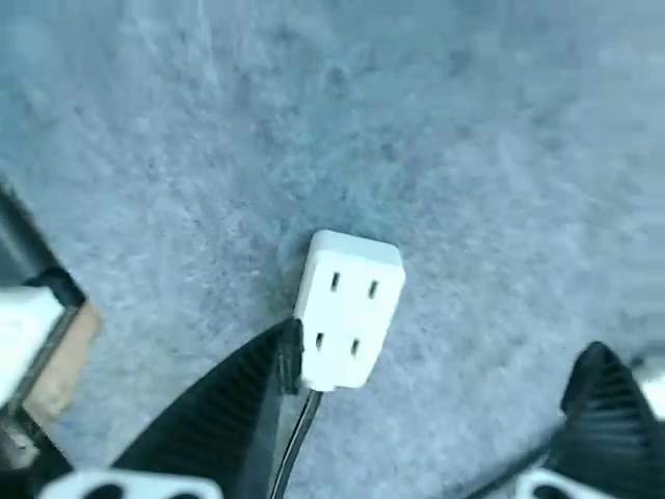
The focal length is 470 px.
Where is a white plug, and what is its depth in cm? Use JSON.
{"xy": [354, 276], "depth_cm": 14.1}
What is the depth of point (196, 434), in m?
0.09
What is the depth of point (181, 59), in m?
0.13
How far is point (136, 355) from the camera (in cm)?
17.2
